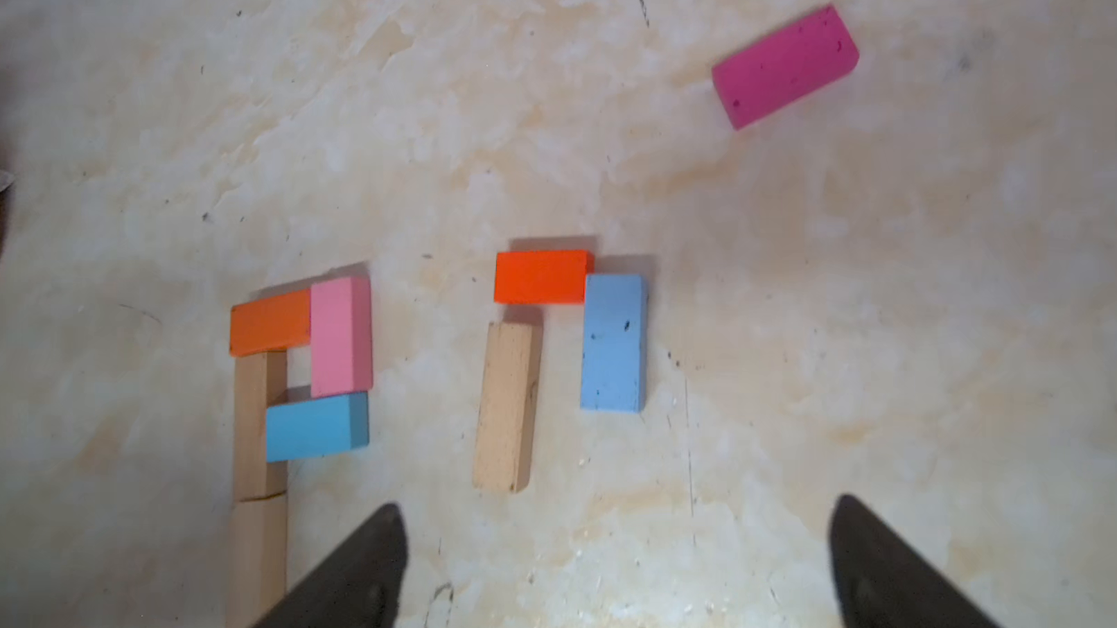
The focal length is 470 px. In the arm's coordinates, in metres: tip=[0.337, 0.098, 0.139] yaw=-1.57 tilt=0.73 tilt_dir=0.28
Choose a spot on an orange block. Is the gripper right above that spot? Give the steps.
Orange block: at (269, 322)
Spot straight below the gripper: (678, 453)
Error right in the image ~ -0.236 m
Error up in the image ~ 0.060 m
Image right, in the arm's axes = (cos(yaw), sin(yaw)) = (cos(-1.57), sin(-1.57)) = (0.001, -1.000)
Image up, in the arm's axes = (-sin(yaw), cos(yaw)) = (1.000, 0.001)
Move = error right * image right + error up * image up = -0.236 * (0.001, -1.000) + 0.060 * (1.000, 0.001) = (0.060, 0.236) m
Goal = tip + move = (0.337, 0.098) + (0.060, 0.236) = (0.397, 0.334) m
Distance to move = sqrt(0.060**2 + 0.236**2) = 0.244 m
Lined up (within 0.02 m)? 0.244 >= 0.02, so no
